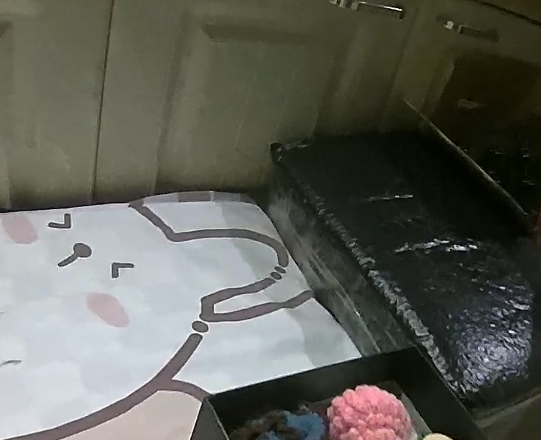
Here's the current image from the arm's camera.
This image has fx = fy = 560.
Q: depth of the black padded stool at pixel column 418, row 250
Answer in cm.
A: 50.2 cm
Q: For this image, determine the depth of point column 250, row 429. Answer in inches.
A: 14.7 in
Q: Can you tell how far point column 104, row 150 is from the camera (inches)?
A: 21.2 in
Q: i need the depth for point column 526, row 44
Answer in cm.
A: 67.4 cm
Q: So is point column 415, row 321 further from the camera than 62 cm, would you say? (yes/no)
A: No
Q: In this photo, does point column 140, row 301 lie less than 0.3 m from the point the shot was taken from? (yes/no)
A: No
